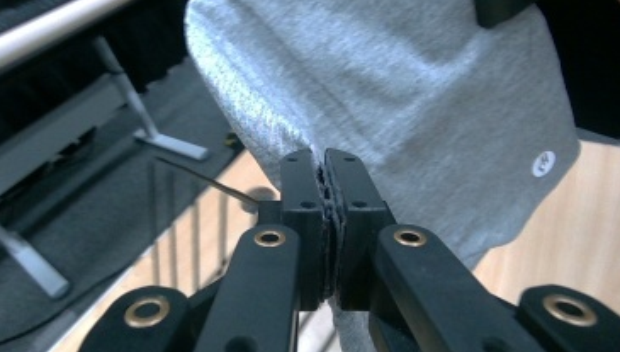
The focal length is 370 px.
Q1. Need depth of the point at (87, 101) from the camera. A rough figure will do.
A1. 149 centimetres

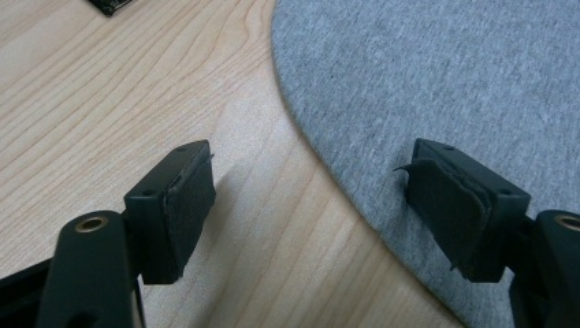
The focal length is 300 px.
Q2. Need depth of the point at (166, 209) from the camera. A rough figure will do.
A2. 6 centimetres

